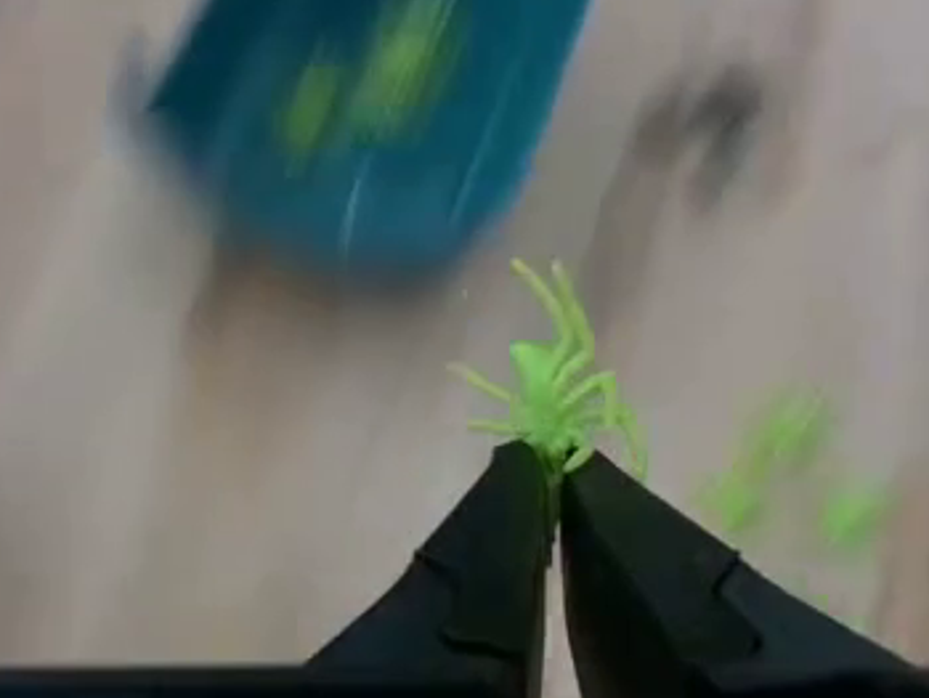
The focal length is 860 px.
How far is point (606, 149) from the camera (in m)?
0.29
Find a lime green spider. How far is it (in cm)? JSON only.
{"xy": [410, 54], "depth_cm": 28.3}
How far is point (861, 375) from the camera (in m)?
0.28
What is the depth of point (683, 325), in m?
0.27
